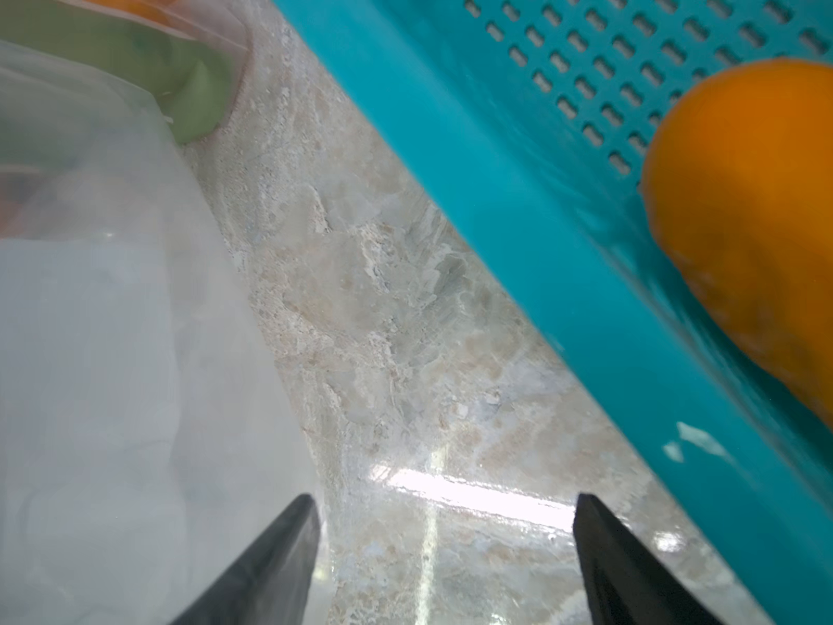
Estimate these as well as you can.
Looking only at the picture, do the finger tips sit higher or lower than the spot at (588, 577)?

Higher.

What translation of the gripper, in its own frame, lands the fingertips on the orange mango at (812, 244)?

Right: 6.8 cm / up: 6.9 cm / forward: 0.3 cm.

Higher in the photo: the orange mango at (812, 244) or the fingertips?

The orange mango at (812, 244).

